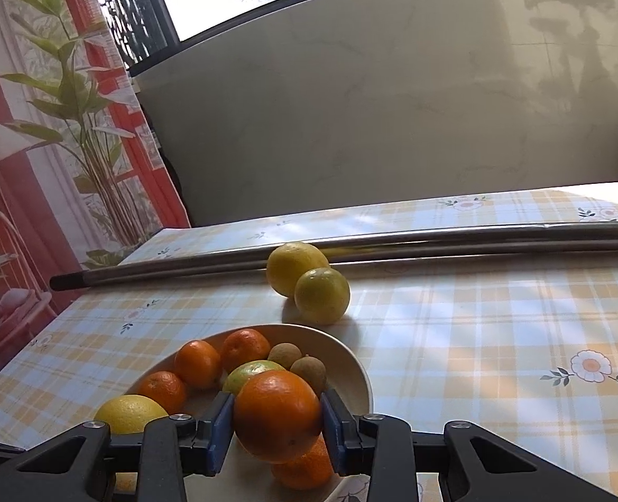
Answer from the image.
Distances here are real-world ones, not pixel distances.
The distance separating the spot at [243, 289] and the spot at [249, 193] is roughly 140.0 centimetres.
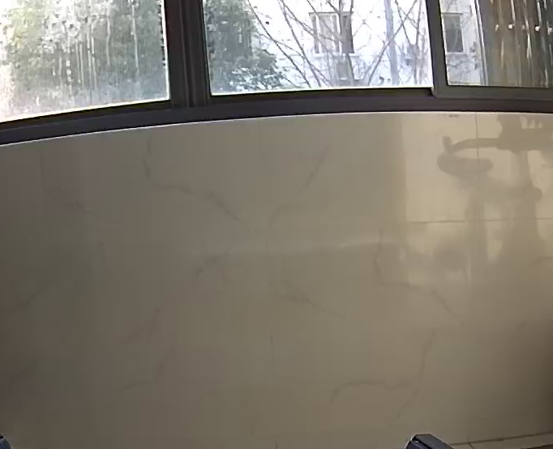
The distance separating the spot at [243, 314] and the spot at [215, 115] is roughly 55.8 centimetres.
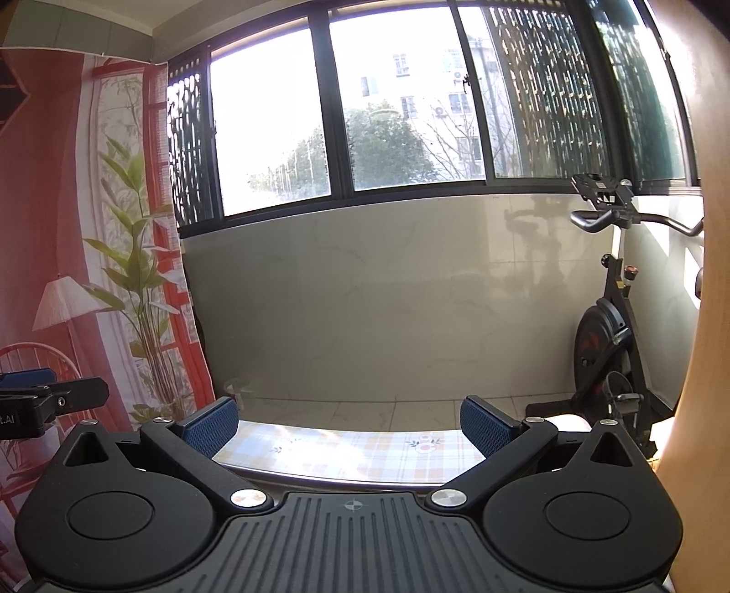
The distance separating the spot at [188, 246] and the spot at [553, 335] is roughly 200.6 centimetres.
